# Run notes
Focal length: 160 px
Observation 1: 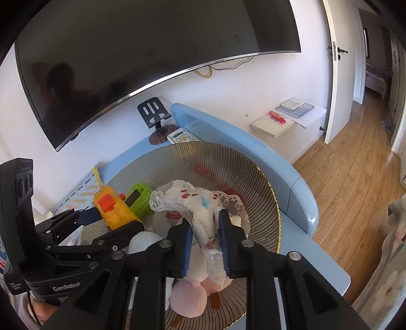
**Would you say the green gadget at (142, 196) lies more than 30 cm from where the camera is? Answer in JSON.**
{"value": false}

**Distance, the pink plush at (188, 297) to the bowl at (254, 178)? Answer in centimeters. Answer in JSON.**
{"value_cm": 14.1}

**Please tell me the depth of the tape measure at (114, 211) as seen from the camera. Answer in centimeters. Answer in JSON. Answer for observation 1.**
{"value_cm": 14.6}

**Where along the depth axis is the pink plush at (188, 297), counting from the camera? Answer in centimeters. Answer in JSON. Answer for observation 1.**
{"value_cm": 9.2}

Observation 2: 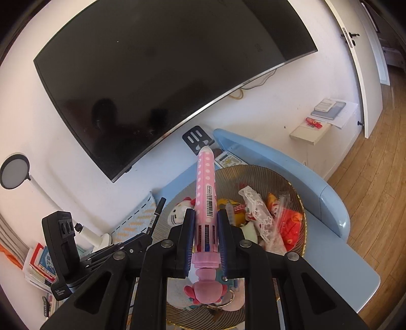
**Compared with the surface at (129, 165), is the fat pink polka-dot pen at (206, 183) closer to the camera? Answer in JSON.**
{"value": true}

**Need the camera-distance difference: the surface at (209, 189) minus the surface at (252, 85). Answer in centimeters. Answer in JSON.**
{"value_cm": -36.2}

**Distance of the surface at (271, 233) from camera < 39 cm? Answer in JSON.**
{"value": true}

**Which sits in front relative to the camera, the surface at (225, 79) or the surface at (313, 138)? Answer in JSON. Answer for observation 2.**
{"value": "surface at (225, 79)"}

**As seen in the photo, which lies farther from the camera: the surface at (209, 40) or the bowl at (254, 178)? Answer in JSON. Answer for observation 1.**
{"value": "surface at (209, 40)"}

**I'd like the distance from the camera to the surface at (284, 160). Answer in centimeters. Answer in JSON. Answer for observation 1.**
{"value_cm": 17.5}

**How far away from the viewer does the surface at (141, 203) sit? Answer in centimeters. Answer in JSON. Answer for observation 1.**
{"value_cm": 20.6}

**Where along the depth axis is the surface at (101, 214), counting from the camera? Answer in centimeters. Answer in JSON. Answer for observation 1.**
{"value_cm": 14.4}

